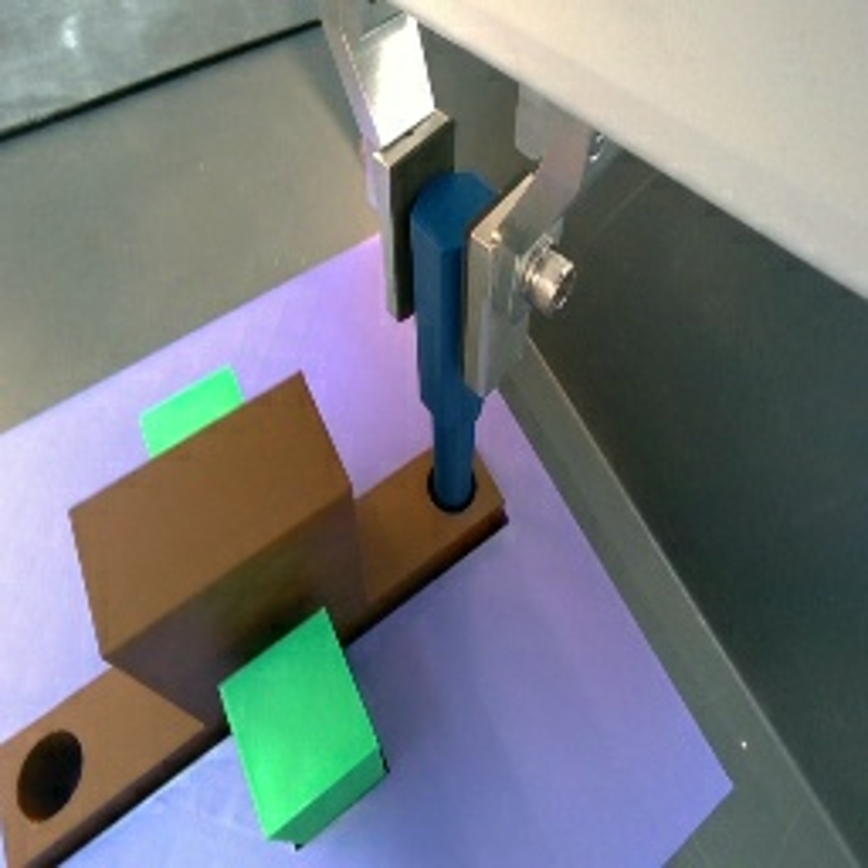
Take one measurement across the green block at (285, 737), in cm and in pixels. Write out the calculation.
Actual size ≈ 3.0 cm
Opposite edges: (241, 756), (360, 708)
Size in the image = √((360 - 241)² + (756 - 708)²) = 128 px
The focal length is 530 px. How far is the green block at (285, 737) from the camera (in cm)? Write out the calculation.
Distance from the camera = focal length · actual size / size in the image = 530 · 3.0 / 128 = 12.4 cm
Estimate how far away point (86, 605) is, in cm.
19.3
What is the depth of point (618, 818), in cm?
17.1
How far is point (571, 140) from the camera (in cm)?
9.2
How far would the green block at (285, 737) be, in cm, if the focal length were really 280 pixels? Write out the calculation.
Distance from the camera = focal length · actual size / size in the image = 280 · 3.0 / 128 = 6.6 cm
